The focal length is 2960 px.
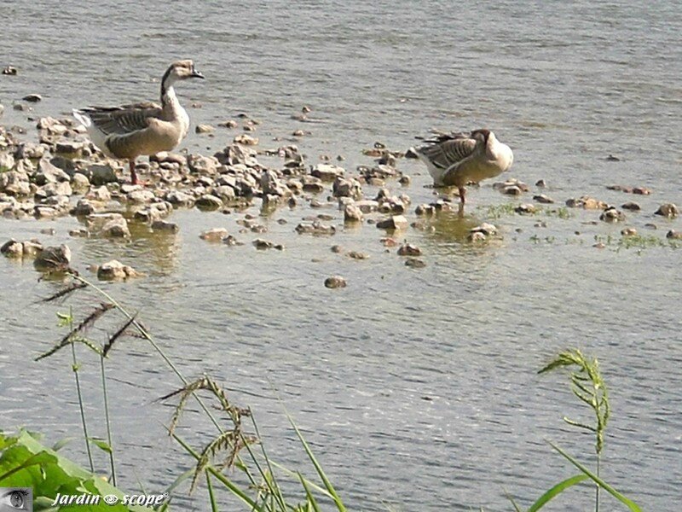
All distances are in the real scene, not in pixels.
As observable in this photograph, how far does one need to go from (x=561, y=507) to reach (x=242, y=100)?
62.4ft

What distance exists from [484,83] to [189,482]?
68.5ft

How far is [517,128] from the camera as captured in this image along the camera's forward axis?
2675 centimetres

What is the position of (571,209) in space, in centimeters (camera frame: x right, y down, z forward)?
(159, -32, 2041)

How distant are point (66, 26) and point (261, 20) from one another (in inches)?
104

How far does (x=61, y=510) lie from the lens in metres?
4.96

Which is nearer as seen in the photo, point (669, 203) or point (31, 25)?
point (669, 203)

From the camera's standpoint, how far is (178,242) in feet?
58.4

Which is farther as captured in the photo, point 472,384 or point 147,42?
point 147,42

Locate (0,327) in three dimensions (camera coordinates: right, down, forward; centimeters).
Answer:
(-160, 33, 1386)

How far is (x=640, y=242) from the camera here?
1858cm

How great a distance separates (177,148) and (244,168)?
276cm

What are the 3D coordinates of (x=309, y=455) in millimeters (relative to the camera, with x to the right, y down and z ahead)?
(-68, 432, 6418)

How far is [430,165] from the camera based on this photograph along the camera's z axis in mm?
22125

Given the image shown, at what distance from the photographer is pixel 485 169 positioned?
21656 millimetres

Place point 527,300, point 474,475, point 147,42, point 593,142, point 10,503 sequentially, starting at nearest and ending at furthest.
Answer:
point 10,503
point 474,475
point 527,300
point 593,142
point 147,42

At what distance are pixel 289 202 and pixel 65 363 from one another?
750 cm

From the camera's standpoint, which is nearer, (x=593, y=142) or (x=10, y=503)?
(x=10, y=503)

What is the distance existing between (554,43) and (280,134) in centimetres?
999

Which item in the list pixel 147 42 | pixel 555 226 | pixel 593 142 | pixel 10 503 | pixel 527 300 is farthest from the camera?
pixel 147 42

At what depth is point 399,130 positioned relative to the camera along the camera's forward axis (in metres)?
26.2

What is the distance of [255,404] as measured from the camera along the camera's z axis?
1197cm

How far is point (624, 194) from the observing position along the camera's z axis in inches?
847
